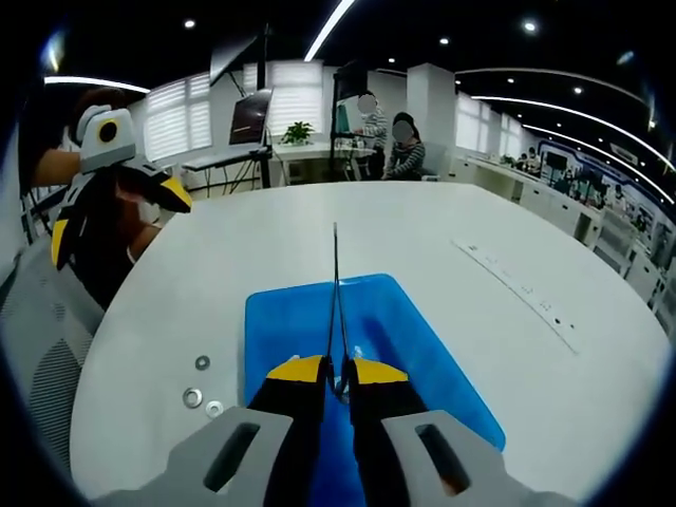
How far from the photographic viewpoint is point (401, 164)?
193.0cm

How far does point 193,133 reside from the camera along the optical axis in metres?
3.108

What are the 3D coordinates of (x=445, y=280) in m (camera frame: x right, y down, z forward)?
(0.139, 0.030, 0.268)

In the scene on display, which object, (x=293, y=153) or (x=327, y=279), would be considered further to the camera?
(x=293, y=153)

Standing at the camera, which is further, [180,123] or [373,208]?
[180,123]

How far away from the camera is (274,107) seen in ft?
11.039

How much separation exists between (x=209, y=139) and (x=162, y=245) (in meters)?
4.251

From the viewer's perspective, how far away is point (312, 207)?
49.5cm

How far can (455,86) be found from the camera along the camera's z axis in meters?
3.425

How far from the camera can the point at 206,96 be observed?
2.824 meters

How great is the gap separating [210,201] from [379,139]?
206.8 centimetres

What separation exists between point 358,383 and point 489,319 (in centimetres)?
20.5

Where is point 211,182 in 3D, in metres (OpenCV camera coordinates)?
(-2.459, -1.459, 3.635)

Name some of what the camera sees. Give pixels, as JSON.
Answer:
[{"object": "tweezers", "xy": [336, 286]}]

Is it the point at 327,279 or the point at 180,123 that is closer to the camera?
the point at 327,279

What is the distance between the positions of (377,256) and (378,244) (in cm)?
3.7

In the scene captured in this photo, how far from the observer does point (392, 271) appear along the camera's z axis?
0.934 ft

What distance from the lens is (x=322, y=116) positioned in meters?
3.697
